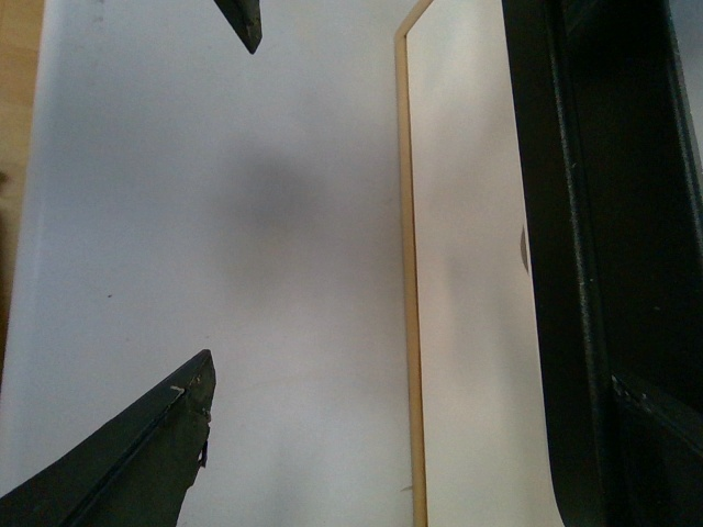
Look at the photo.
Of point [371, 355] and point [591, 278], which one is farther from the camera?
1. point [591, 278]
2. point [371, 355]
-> 2.
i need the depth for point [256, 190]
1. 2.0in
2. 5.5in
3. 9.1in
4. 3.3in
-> 3.
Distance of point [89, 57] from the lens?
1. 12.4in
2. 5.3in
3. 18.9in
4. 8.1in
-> 4.
